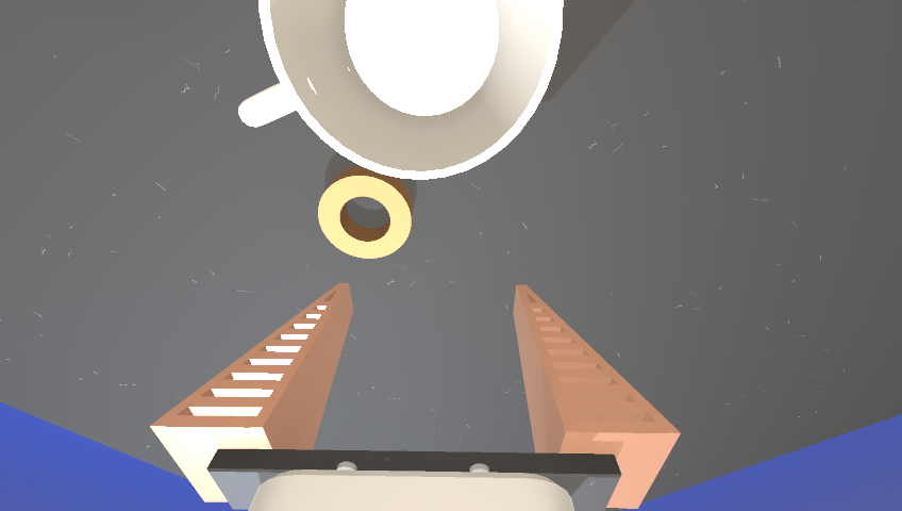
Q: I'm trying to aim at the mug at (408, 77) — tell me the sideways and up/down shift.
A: left by 0.016 meters; up by 0.086 meters
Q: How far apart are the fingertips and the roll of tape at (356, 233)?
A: 0.096 meters
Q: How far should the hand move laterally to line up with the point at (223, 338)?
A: left by 0.184 meters
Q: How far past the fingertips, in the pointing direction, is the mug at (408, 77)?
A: 0.088 meters
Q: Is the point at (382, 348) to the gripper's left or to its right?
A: left
